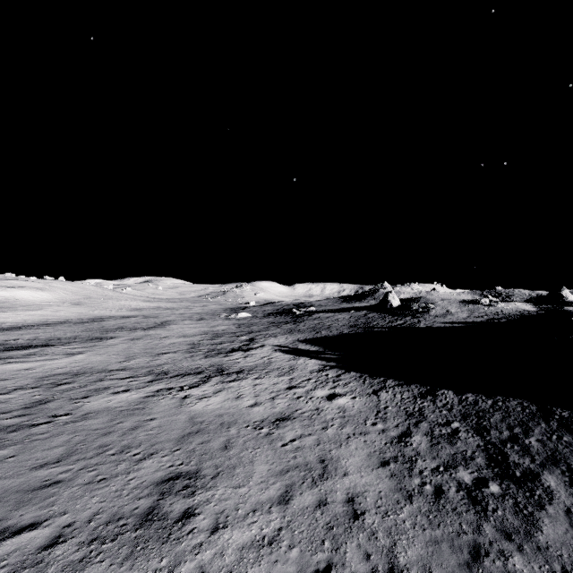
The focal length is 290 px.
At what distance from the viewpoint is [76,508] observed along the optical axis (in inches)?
340

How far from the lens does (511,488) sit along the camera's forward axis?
32.2ft

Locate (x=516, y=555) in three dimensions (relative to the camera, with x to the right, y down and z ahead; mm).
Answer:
(5908, 6922, 7371)

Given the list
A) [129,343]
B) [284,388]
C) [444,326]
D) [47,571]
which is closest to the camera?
[47,571]

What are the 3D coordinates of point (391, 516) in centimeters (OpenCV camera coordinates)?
(317, 693, 864)

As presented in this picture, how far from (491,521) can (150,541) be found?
9.68m

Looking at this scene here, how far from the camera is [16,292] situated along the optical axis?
225ft

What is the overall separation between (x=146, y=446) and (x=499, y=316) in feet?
158

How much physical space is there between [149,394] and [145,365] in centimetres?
747

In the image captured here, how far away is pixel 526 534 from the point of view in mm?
8000

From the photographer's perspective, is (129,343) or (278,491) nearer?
(278,491)

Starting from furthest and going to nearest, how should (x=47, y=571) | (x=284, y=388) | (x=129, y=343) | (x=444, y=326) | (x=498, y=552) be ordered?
(x=444, y=326) > (x=129, y=343) > (x=284, y=388) > (x=498, y=552) > (x=47, y=571)

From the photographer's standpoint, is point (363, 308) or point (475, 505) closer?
point (475, 505)

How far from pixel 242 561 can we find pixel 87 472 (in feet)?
22.5

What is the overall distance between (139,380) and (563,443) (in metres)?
24.0

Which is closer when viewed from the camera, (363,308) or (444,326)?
(444,326)

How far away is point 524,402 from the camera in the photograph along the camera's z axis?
15.7 meters

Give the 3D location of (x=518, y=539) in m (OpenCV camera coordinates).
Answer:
(6.36, 6.92, 7.84)

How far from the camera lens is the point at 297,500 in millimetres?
9211

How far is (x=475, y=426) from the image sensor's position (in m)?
14.0

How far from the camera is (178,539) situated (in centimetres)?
766

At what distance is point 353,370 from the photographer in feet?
78.3

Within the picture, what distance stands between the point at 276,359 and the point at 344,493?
61.4 ft
